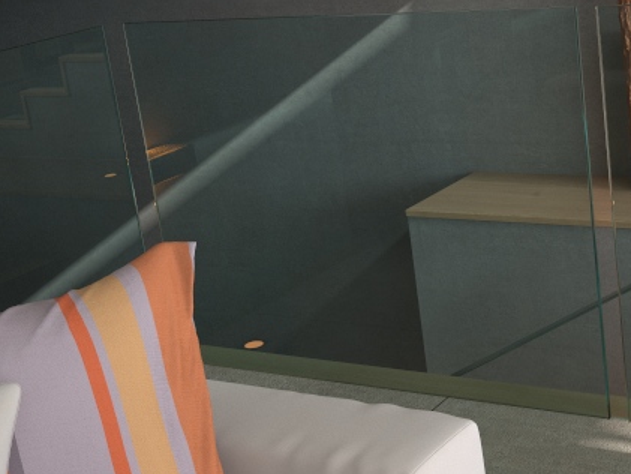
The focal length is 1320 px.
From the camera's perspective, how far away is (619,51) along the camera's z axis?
9.16ft

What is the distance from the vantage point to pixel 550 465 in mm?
2916

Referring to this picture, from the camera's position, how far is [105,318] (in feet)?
6.08

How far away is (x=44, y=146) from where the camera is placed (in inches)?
137

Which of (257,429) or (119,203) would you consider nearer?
(257,429)

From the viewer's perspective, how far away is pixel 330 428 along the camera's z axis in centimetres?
190

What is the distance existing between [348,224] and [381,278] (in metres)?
0.16

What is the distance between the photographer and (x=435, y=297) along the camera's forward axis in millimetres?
3284

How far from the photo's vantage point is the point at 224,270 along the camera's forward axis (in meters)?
3.68

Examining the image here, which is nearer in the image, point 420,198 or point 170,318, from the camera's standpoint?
point 170,318

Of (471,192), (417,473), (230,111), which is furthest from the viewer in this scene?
(230,111)

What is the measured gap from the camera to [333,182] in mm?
3358

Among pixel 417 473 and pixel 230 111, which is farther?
pixel 230 111

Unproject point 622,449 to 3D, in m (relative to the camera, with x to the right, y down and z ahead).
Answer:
(0.69, 0.48, 2.94)

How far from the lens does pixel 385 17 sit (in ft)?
10.2

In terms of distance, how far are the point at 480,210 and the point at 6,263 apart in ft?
3.92

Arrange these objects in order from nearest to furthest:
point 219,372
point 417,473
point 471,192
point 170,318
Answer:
point 417,473
point 170,318
point 471,192
point 219,372

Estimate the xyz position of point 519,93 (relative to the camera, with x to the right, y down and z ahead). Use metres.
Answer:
(0.46, -0.32, 2.97)

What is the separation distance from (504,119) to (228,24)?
802 millimetres

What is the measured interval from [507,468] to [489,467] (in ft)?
0.14

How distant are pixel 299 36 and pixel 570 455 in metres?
1.21

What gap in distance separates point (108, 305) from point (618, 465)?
144 centimetres

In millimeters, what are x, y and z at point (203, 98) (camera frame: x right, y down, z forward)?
(-291, -364, 3524)
